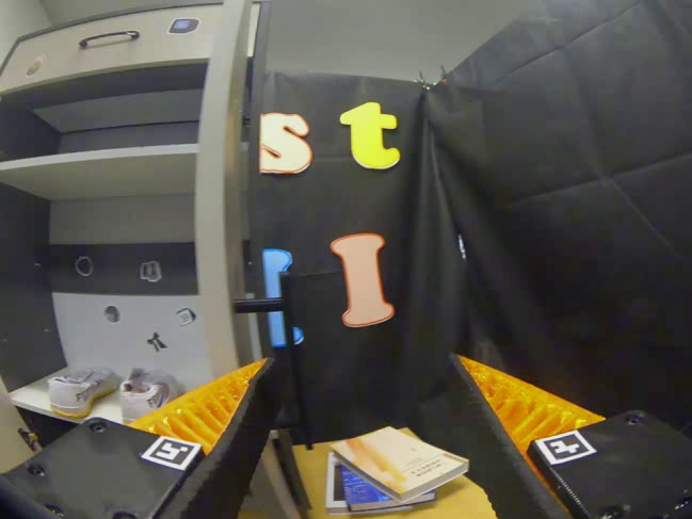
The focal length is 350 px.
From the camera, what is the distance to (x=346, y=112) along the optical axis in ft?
3.43

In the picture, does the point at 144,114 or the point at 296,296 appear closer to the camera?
the point at 144,114

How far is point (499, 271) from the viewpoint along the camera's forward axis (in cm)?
85.1

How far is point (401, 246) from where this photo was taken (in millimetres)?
1073

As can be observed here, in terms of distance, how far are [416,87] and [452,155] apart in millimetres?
388

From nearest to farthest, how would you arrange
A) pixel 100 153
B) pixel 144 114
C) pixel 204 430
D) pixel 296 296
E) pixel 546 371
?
pixel 204 430 < pixel 100 153 < pixel 144 114 < pixel 546 371 < pixel 296 296

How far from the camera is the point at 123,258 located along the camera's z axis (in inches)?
21.92

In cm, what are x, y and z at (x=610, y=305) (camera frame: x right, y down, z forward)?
(50.3, 11.9, 50.2)

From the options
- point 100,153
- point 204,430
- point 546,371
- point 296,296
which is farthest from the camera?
point 296,296

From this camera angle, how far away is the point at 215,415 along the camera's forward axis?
0.10 meters

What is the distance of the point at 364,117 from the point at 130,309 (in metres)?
0.96

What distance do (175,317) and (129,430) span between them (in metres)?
0.58

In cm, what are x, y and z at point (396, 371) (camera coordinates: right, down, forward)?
(15.9, 42.2, 105.4)

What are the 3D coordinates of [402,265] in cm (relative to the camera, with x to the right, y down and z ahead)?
(17.9, 2.5, 107.0)

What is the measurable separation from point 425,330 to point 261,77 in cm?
93.8

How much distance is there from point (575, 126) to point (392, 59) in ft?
2.74

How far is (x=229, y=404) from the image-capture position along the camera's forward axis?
4.43 inches

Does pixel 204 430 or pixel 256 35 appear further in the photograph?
pixel 256 35

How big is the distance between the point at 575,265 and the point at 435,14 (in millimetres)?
1282

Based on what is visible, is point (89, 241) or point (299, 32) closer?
point (89, 241)

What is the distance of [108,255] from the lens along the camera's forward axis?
1.798ft

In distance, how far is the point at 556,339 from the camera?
665 millimetres

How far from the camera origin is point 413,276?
42.31 inches
